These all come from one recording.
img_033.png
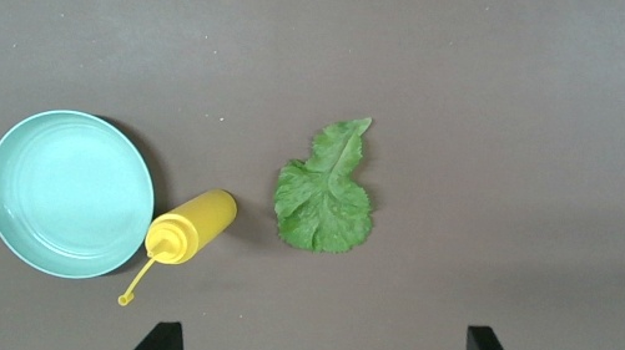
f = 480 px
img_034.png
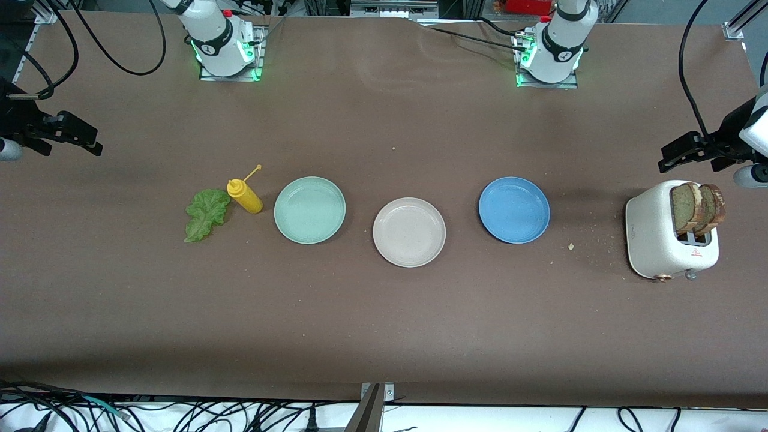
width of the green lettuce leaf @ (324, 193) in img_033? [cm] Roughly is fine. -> 10
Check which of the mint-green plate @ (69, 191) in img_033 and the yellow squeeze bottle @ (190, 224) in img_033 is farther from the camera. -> mint-green plate
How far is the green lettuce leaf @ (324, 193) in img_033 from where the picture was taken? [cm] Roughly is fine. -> 56
